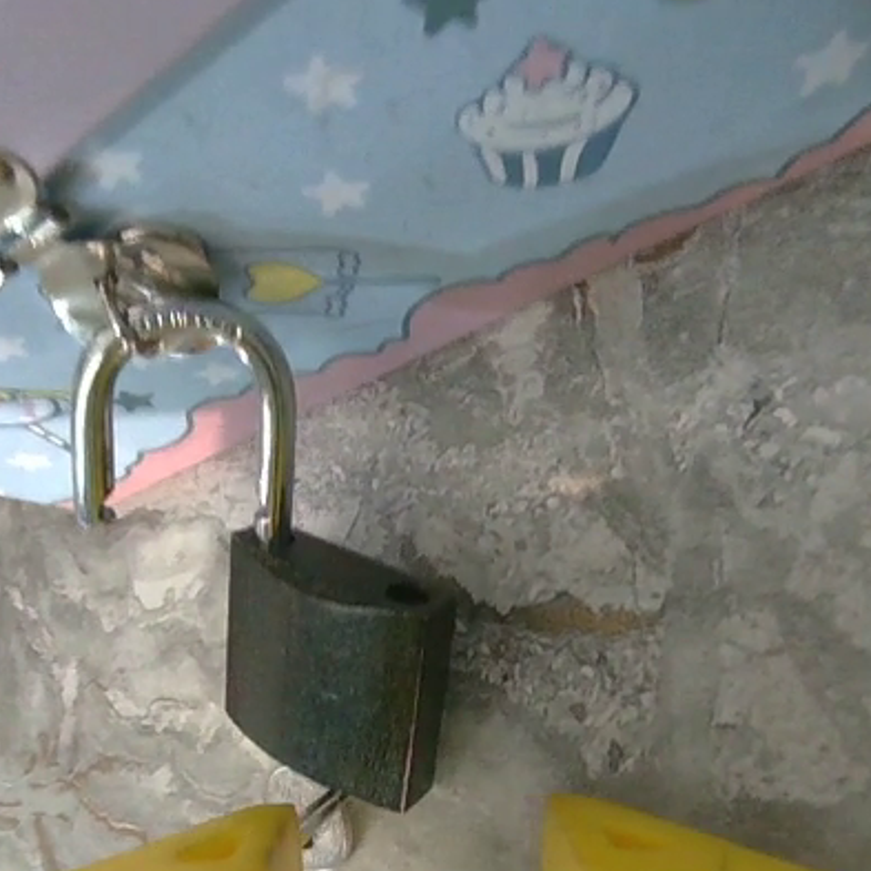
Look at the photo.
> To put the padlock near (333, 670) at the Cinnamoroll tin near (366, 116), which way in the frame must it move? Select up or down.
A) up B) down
A
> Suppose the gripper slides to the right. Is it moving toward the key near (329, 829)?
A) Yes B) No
B
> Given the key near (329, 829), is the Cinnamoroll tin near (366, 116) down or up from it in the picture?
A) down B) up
B
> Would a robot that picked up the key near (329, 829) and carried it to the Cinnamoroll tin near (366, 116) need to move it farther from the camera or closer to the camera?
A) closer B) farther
A
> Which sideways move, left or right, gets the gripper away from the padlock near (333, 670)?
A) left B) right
B
